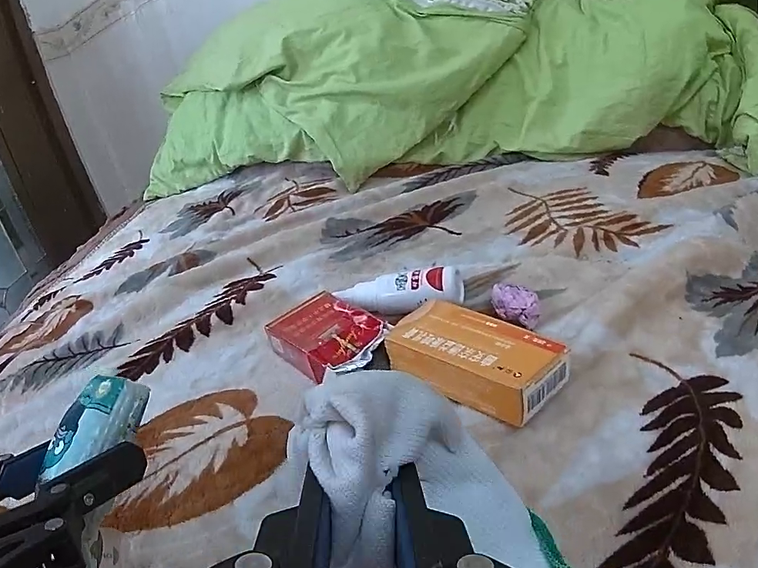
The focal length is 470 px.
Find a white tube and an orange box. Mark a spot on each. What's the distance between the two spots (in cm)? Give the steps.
White tube: at (395, 292), depth ≈ 32.4 cm
Orange box: at (489, 364), depth ≈ 23.3 cm
Difference in the image plane ≈ 6.2 cm
Depth difference = 32.4 - 23.3 = 9.1 cm
Total distance = √(difference in the image plane² + depth difference²) = √(6.2² + 9.1²) = 11.0 cm
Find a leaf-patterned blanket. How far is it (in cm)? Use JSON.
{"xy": [755, 451], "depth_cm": 16.2}
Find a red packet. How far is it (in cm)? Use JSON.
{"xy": [323, 333], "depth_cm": 31.5}
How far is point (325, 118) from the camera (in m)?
0.57
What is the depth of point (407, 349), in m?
0.27
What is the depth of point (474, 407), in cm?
24.1
